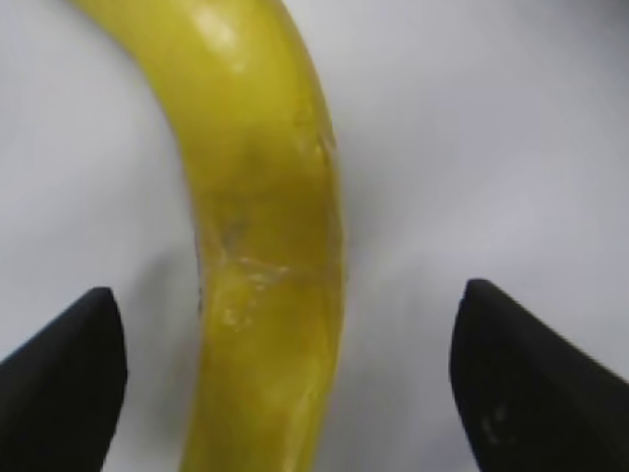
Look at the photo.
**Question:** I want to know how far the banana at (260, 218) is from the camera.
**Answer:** Roughly 12.6 centimetres

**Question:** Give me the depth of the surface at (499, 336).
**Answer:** Roughly 10.0 centimetres

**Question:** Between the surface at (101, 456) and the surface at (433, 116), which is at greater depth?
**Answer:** The surface at (433, 116)

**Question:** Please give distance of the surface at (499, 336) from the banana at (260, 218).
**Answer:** Roughly 5.2 centimetres

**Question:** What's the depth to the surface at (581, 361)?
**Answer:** Roughly 9.1 centimetres

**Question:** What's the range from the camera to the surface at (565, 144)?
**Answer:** Roughly 14.5 centimetres

